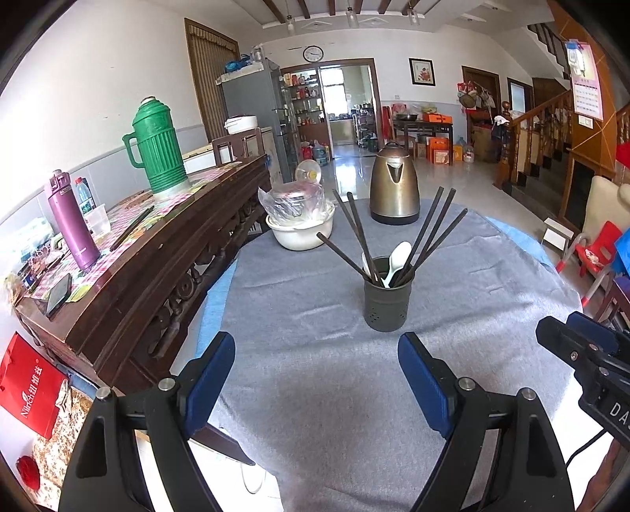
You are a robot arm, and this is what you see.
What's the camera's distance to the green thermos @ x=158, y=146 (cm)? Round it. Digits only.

50

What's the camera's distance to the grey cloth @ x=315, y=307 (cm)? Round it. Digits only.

45

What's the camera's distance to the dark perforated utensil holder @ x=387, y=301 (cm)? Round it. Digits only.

33

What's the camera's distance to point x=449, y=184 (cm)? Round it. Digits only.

258

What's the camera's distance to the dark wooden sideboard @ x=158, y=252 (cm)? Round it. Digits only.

37

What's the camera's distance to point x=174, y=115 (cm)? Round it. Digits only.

153

